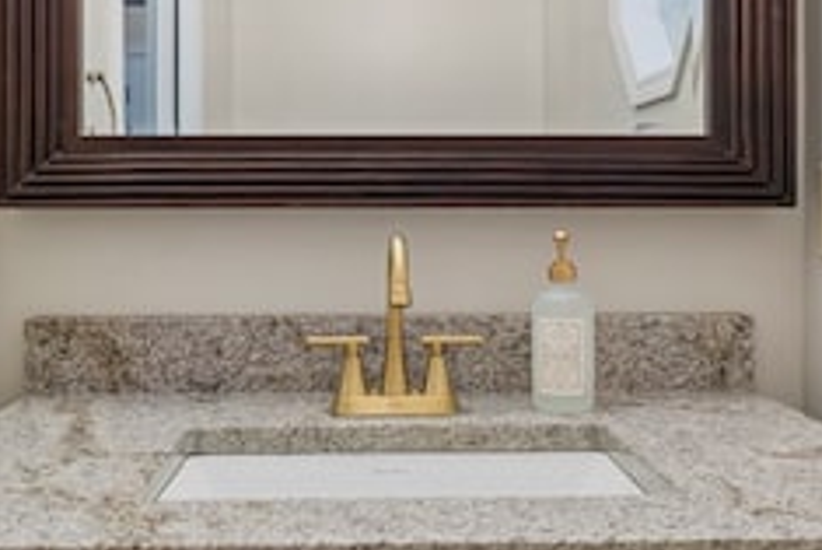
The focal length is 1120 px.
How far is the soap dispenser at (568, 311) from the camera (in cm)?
127.7
